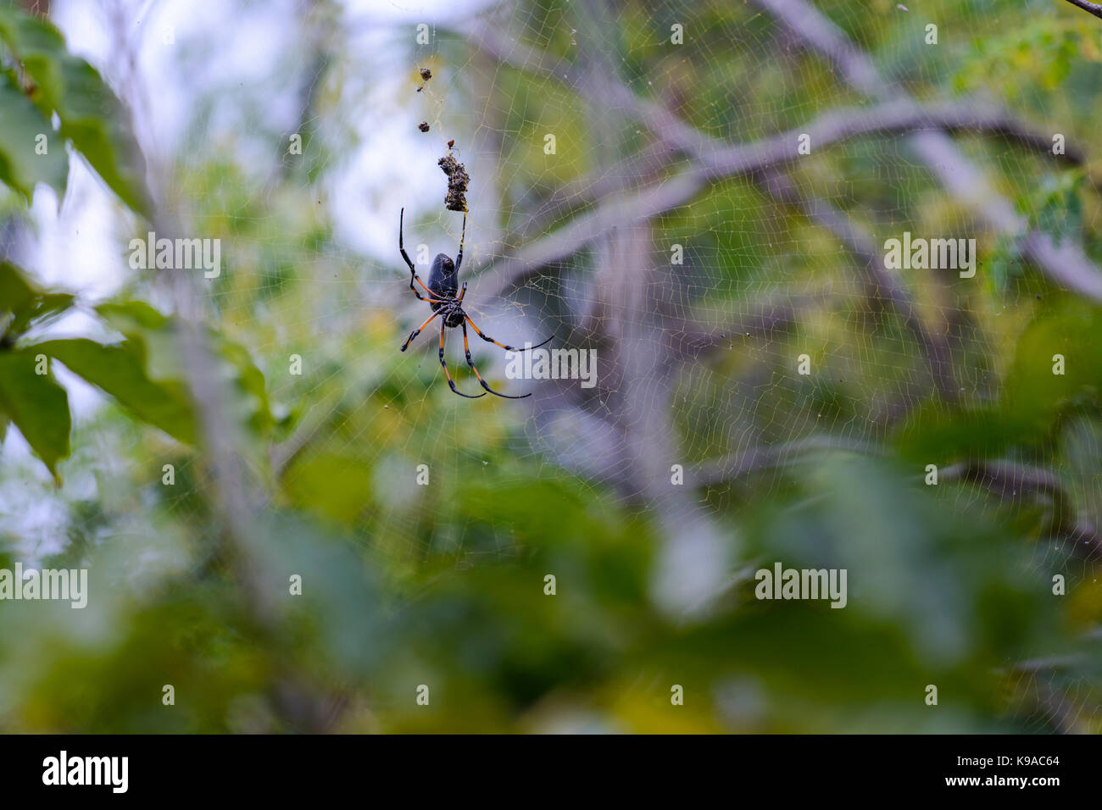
Looking at point <114, 632> and the green leaf at <127, 382>, the camera sits closer to point <114, 632>.
From the viewpoint of this photo, point <253, 397> is 75cm away.
Measured in 3D, the distance from the green leaf at <127, 382> to point <114, 632> is 18cm.
The camera is separated from point <320, 503> by 67cm.
